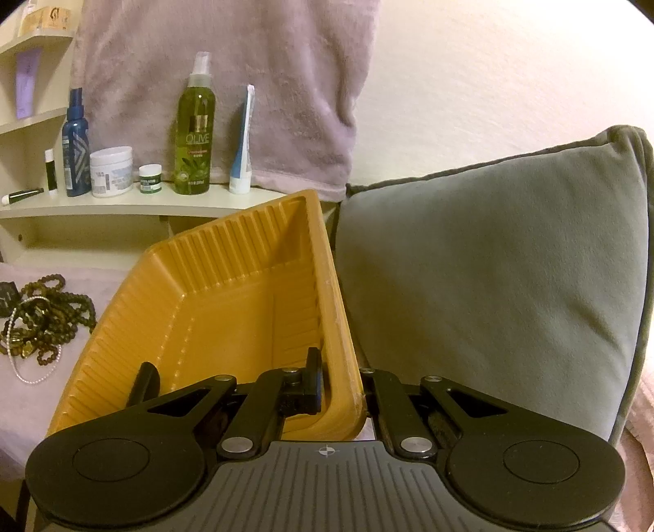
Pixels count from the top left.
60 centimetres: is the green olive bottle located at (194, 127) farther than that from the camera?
no

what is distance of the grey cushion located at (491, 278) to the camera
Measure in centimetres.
18.9 centimetres

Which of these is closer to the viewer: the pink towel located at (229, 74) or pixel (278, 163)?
the pink towel located at (229, 74)

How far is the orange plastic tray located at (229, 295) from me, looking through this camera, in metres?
0.290 metres

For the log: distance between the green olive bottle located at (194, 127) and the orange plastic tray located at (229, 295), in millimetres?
203 millimetres

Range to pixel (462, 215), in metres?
0.218 metres

